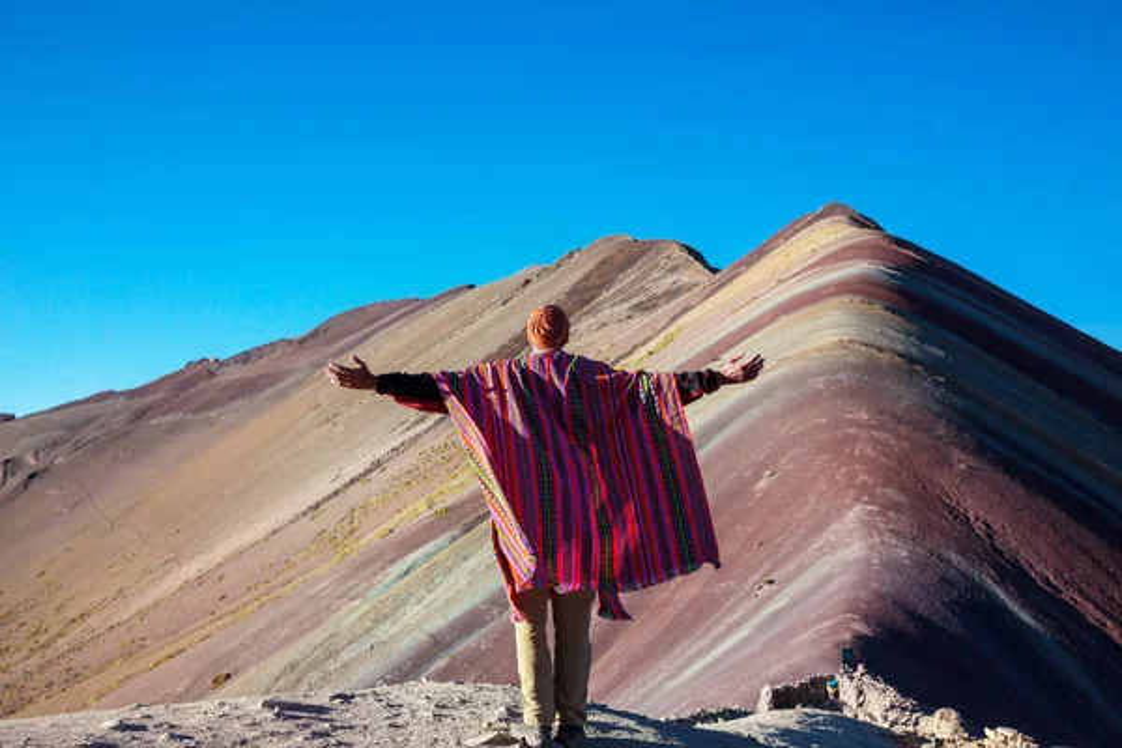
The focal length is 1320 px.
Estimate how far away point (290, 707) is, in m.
6.068
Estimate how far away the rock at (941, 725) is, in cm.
739.8
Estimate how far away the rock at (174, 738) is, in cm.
530.9
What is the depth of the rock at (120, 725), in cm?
549.6
